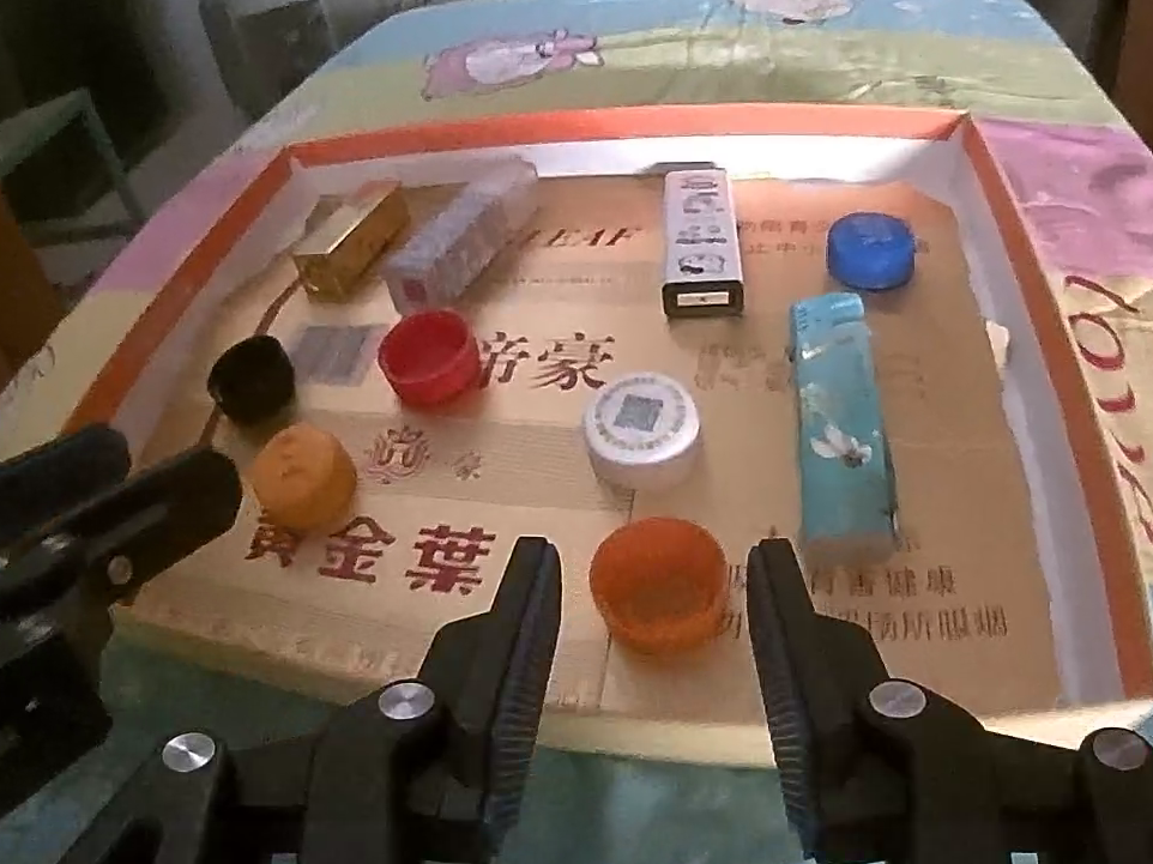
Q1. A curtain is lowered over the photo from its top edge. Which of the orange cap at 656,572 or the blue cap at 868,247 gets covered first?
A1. the blue cap

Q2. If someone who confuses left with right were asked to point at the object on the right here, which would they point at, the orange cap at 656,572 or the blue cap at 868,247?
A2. the orange cap

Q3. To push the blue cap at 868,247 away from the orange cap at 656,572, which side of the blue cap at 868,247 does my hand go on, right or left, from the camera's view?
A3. left

